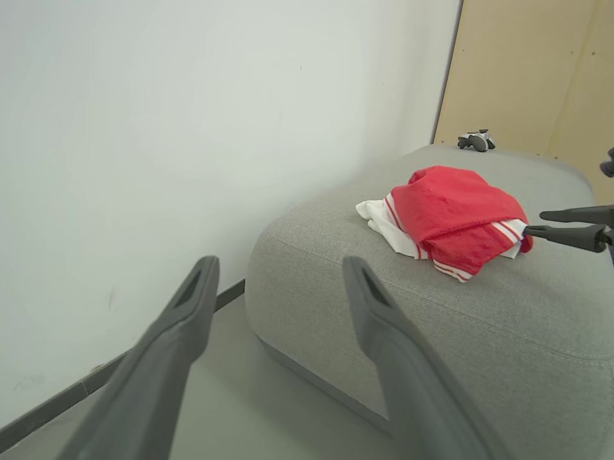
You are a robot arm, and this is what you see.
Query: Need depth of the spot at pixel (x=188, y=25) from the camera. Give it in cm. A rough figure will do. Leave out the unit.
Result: 56
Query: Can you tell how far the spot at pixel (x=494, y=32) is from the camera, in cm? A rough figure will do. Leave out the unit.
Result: 172
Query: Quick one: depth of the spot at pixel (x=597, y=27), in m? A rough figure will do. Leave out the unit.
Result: 1.52
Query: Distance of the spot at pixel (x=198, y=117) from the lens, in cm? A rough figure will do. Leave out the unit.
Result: 64
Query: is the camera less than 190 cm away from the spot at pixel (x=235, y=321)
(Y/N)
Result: Y
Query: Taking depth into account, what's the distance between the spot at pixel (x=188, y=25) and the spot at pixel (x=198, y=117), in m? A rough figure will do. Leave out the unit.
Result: 0.17
